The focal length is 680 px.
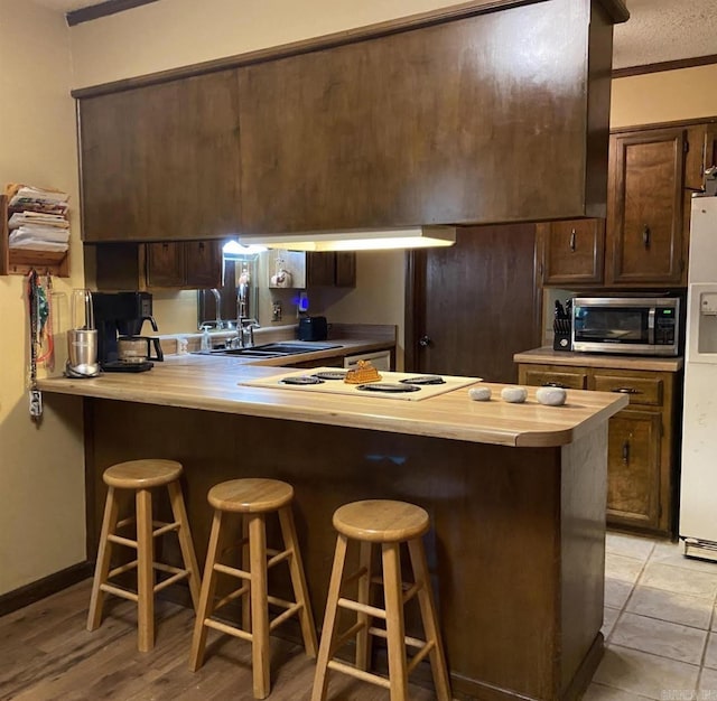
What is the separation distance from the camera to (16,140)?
9.07 feet

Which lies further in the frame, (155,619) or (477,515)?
(155,619)

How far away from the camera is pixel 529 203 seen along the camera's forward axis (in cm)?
203

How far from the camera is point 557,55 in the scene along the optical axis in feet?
6.40

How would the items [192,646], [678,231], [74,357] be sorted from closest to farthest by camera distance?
1. [192,646]
2. [74,357]
3. [678,231]

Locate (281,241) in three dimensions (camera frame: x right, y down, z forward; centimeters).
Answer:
(-29, -42, 260)

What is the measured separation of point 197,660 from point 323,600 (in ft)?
1.56

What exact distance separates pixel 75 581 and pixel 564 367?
8.88 feet

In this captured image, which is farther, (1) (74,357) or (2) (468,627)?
(1) (74,357)

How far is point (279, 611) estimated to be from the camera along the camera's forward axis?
2.62 metres

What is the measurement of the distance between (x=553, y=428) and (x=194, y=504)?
1611 mm

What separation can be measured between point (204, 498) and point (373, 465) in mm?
832

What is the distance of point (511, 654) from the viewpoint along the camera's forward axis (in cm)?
212

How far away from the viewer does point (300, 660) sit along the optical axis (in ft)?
7.93

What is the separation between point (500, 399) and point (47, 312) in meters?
1.93

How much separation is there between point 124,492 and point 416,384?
139 centimetres

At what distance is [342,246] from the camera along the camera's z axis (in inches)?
106

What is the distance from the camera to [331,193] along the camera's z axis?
7.79 ft

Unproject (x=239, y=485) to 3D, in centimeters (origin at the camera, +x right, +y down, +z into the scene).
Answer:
(-42, 47, 238)

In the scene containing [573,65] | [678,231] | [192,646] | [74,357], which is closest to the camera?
[573,65]

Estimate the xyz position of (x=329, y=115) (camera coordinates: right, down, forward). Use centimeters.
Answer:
(-10, -81, 235)

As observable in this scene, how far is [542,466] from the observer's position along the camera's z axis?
6.66 ft

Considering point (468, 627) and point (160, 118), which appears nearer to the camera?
point (468, 627)
